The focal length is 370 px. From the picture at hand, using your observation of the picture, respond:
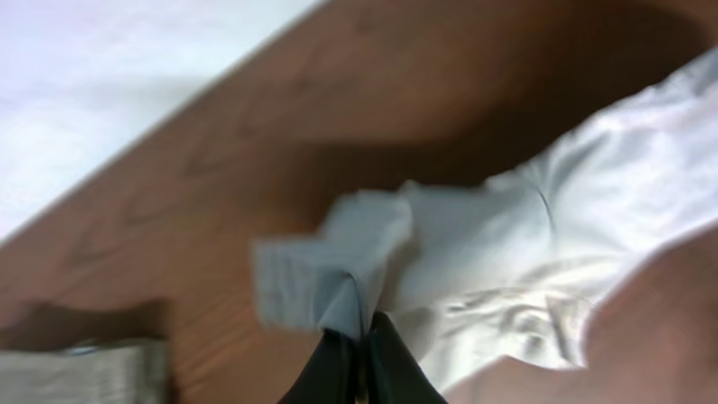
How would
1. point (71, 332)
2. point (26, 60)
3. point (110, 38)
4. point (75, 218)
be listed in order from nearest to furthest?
point (26, 60) → point (110, 38) → point (71, 332) → point (75, 218)

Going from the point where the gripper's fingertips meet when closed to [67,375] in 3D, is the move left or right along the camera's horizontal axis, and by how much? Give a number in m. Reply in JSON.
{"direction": "left", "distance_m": 0.288}

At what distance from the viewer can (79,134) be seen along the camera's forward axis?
1.580ft

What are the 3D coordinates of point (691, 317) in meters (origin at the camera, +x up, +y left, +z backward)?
(-0.122, -0.351, -0.383)

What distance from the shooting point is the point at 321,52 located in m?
0.550

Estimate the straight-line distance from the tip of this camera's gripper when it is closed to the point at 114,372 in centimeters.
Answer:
36.0

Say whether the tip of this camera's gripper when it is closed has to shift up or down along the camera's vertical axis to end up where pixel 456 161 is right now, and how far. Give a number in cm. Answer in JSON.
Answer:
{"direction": "up", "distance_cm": 8.7}

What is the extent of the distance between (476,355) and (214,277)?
1.071 ft

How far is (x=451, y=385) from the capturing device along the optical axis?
1.281ft

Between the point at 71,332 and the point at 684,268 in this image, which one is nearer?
the point at 684,268

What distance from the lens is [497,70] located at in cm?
50.3

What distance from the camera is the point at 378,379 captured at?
0.063 m

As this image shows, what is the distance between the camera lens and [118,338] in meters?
0.454

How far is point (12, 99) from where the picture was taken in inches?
15.90

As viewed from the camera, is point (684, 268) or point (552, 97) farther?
point (552, 97)

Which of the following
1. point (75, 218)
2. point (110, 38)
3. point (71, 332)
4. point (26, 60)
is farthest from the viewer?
point (75, 218)

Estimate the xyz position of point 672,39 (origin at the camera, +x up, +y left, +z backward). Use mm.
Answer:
(218, -417, -484)

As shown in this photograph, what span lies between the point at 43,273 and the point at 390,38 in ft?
1.942

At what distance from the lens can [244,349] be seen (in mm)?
431

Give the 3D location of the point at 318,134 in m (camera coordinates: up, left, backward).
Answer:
(0.095, 0.061, -0.508)

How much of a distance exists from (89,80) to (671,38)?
0.755 meters

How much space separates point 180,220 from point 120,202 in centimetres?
10.1

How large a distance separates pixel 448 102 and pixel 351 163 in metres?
0.156

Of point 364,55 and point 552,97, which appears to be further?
point 364,55

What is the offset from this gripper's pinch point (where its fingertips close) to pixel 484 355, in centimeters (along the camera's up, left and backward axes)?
(-13.2, -13.3, -29.7)

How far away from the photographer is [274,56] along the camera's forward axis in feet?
1.832

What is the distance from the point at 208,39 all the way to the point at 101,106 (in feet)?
0.543
